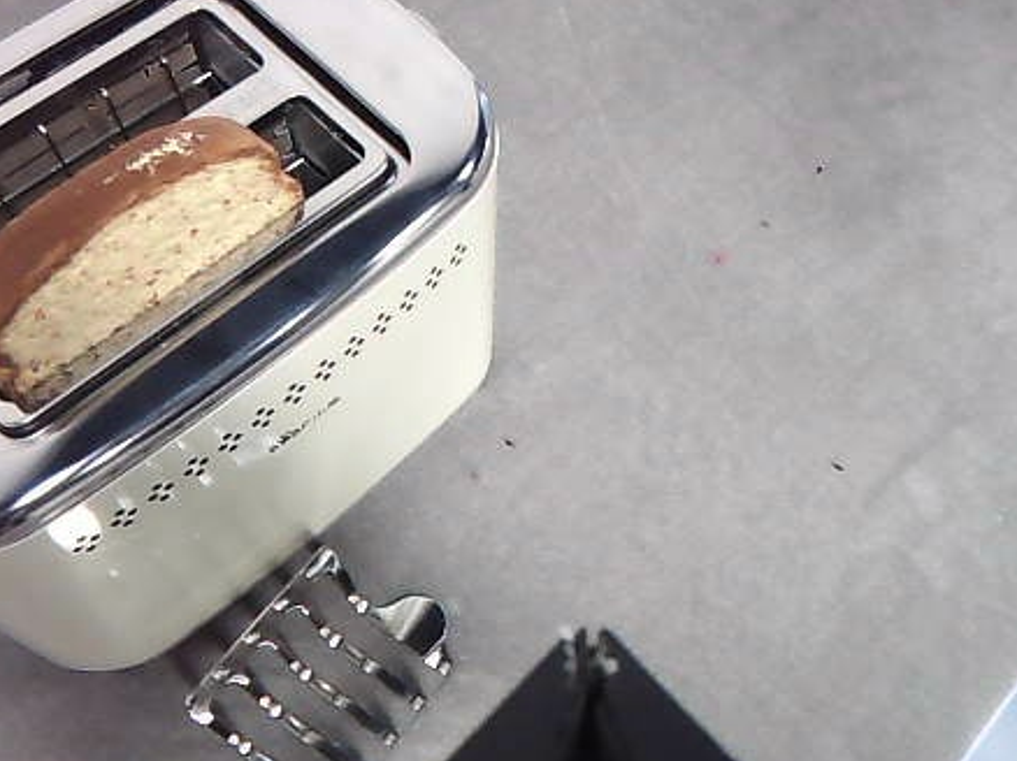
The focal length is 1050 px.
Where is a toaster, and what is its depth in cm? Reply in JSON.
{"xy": [98, 520], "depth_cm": 33.1}
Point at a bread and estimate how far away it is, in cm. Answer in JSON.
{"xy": [170, 209], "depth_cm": 30.0}
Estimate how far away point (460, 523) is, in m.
0.51
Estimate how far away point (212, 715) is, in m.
0.46
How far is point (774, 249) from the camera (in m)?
0.59
